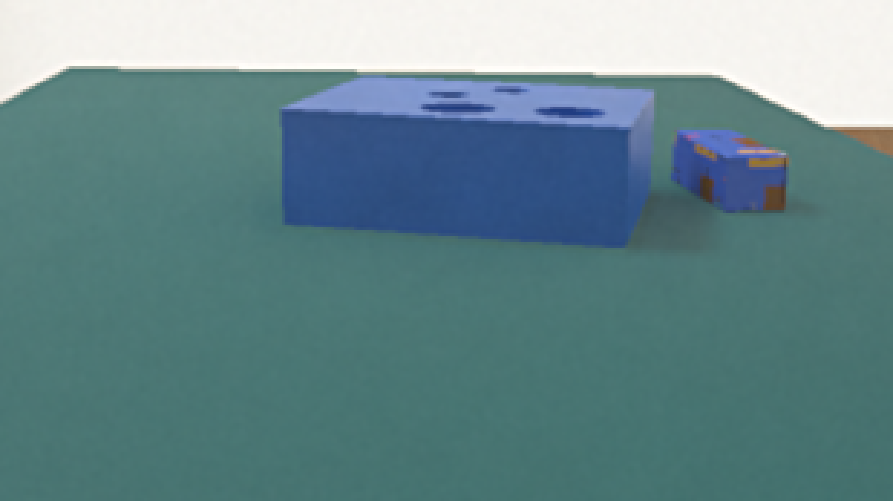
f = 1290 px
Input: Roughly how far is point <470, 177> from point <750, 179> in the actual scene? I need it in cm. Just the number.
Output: 13.1
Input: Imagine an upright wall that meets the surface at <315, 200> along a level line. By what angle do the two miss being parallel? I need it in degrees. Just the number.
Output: 0
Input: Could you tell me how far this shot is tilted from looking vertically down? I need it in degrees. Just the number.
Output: 75
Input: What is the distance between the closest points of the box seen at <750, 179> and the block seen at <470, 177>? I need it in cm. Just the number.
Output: 1.8
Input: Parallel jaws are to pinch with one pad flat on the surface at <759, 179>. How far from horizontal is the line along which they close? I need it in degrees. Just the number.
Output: 0
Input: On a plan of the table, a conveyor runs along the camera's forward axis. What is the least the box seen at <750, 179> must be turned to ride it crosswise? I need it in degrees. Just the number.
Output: 80
